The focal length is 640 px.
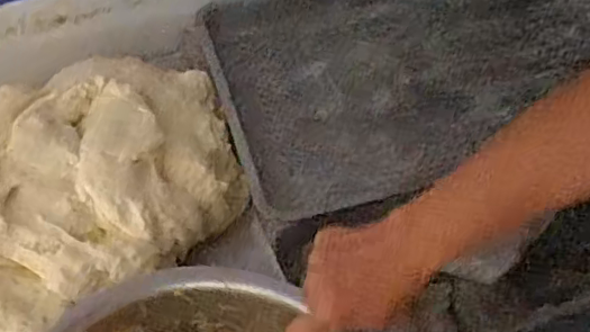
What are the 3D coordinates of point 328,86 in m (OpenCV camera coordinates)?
(0.045, -0.111, 0.940)

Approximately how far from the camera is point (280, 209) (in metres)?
0.815

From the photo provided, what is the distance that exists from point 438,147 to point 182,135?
336 millimetres

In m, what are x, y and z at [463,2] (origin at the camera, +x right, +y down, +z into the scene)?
(0.250, -0.242, 1.035)

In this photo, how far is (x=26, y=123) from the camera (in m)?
0.727

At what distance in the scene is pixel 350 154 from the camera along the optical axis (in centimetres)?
87.3

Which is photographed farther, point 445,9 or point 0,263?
point 445,9

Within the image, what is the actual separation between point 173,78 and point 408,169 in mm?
332

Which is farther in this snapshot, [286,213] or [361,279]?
[286,213]

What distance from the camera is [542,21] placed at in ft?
3.277

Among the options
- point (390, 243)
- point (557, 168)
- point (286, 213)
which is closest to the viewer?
point (557, 168)

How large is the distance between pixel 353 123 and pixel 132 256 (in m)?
0.360

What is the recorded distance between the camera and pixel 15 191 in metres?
0.693

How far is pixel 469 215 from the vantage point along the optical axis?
19.09 inches

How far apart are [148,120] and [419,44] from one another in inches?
16.96

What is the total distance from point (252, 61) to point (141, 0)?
201mm

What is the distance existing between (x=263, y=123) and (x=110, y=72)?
21.3 cm

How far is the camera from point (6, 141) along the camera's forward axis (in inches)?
28.34

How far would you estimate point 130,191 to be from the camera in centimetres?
72.6

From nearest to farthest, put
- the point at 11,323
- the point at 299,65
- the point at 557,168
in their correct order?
the point at 557,168
the point at 11,323
the point at 299,65

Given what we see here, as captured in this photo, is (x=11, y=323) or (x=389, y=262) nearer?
(x=389, y=262)

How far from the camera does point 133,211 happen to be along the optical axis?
0.722 meters

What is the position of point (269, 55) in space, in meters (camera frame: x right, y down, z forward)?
(-0.040, -0.155, 0.937)
